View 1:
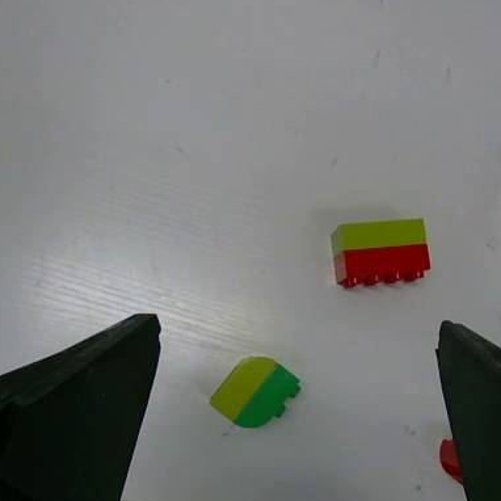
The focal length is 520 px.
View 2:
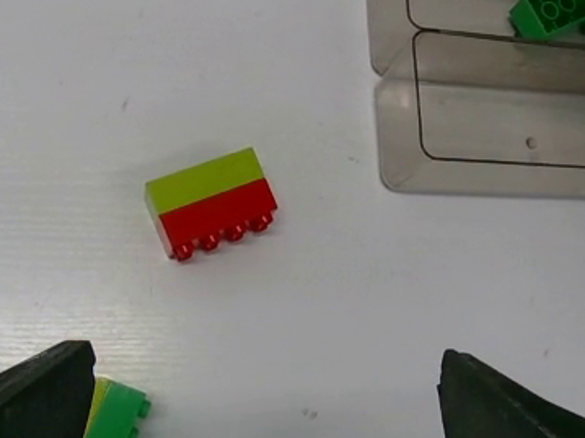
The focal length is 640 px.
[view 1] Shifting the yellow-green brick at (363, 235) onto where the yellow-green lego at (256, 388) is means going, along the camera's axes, 0.072 m to the left, 0.102 m down and 0.031 m back.
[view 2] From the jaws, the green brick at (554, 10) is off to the right as seen in the photo.
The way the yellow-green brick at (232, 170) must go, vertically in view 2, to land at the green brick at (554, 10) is up.
